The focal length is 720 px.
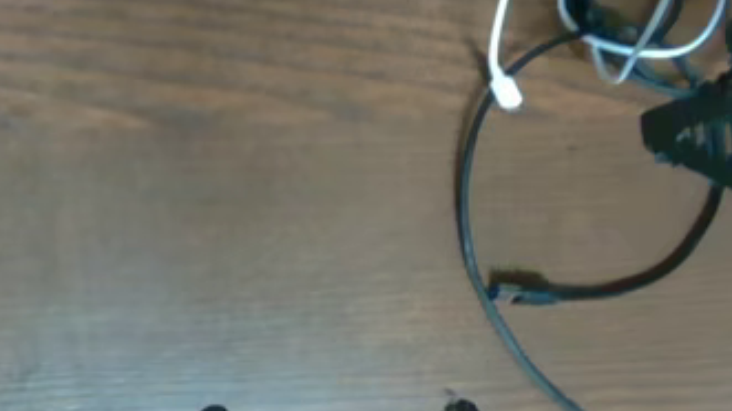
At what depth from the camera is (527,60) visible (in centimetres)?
37.9

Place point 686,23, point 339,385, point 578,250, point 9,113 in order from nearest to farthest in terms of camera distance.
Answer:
point 9,113, point 339,385, point 578,250, point 686,23

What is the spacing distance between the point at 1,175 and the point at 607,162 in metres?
0.30

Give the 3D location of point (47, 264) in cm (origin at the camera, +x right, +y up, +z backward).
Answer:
(-14.1, -2.6, -31.3)

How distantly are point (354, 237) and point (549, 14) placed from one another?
16.1cm

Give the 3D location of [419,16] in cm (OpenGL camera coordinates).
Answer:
(2.7, 9.7, -36.7)

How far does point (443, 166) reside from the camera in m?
0.36

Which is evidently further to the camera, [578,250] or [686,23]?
[686,23]

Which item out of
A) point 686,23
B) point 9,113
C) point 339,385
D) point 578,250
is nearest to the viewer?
point 9,113

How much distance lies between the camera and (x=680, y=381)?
39.2cm

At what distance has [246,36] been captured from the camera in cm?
34.3

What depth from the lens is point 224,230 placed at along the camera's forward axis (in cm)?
33.4

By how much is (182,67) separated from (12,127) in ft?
0.26

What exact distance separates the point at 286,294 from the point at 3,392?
0.427 feet

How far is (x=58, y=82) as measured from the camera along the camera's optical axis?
1.047ft

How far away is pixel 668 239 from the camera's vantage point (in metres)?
0.40

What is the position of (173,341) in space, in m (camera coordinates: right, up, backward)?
(-0.088, -0.062, -0.325)

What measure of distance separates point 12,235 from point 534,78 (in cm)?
26.7

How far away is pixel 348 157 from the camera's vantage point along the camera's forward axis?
352 millimetres

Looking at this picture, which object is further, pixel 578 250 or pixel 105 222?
pixel 578 250

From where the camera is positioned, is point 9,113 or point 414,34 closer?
point 9,113

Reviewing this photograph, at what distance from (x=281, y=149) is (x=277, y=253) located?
50mm

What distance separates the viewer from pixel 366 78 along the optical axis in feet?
1.17
